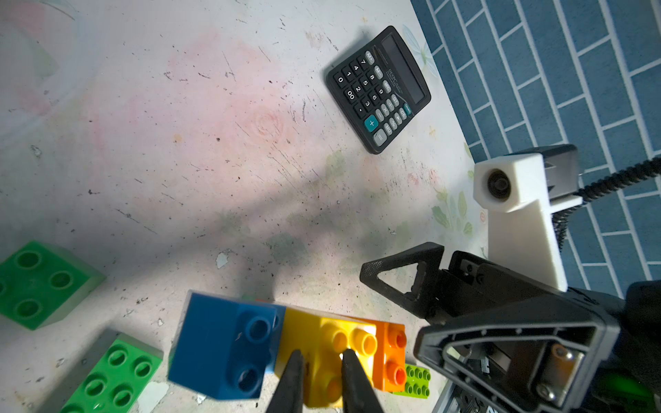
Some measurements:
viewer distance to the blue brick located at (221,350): 9 centimetres
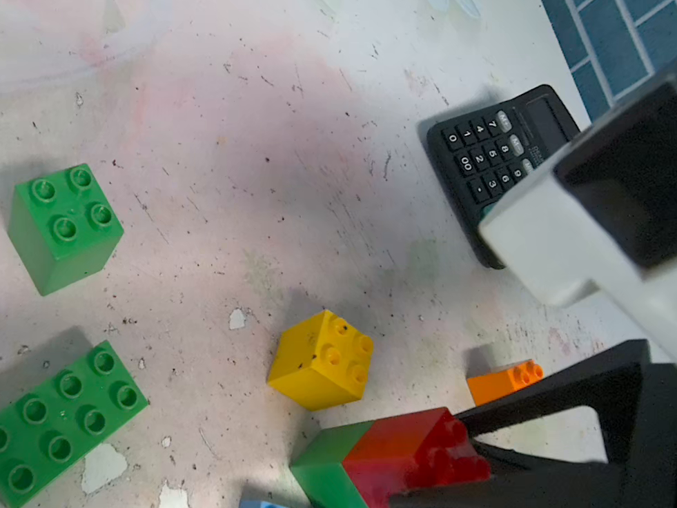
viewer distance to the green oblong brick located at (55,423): 15 centimetres
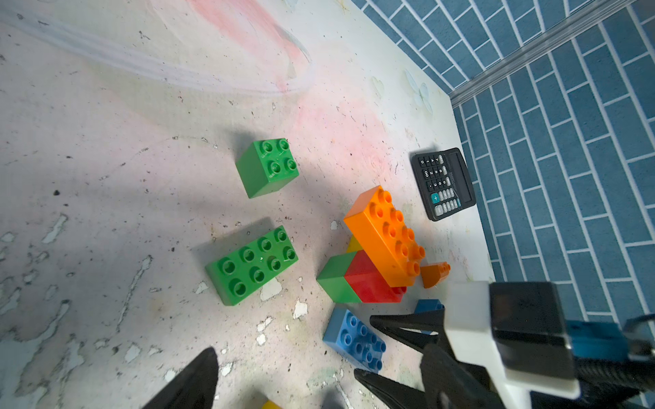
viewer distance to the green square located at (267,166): 18 centimetres
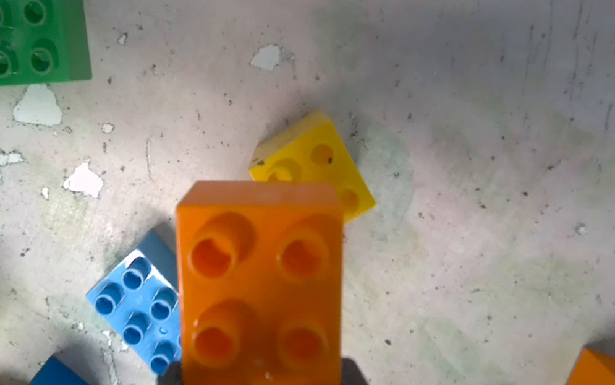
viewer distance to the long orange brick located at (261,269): 8 centimetres
